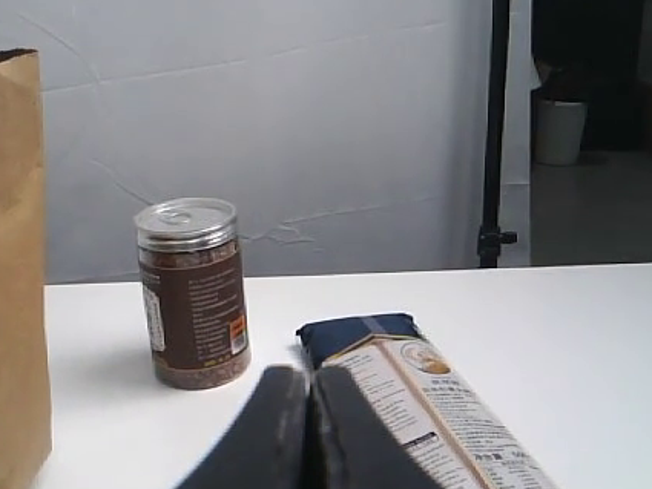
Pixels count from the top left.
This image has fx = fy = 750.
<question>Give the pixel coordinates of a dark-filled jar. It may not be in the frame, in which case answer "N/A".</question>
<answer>(194, 296)</answer>
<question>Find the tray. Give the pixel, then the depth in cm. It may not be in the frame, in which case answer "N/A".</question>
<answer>N/A</answer>
